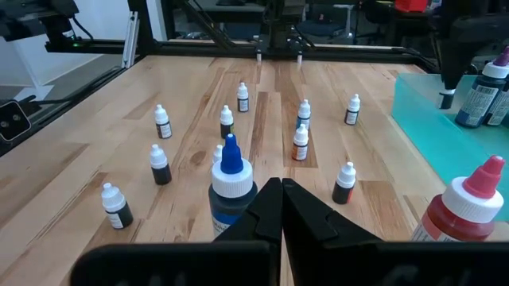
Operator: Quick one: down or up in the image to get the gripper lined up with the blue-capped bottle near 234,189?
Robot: Down.
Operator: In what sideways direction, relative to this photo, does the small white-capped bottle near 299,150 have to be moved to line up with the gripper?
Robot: Left.
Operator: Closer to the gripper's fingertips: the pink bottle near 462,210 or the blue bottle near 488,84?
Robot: The pink bottle.
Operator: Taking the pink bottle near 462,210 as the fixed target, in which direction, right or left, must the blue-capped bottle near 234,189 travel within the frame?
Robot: Right.
